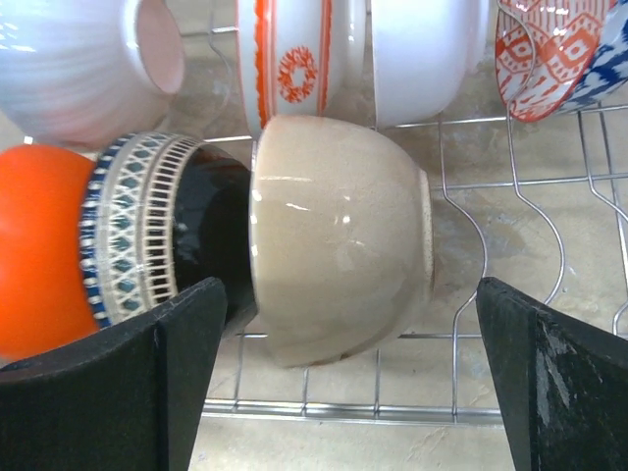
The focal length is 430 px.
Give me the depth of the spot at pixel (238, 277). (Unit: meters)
0.183 meters.
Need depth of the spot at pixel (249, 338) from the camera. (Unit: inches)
11.4 inches.
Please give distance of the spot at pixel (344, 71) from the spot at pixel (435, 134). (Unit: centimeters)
9.5 centimeters.
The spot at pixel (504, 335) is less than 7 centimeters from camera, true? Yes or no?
No.
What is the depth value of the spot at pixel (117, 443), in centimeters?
8.5 centimeters.
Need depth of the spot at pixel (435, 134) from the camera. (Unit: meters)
0.290 meters.
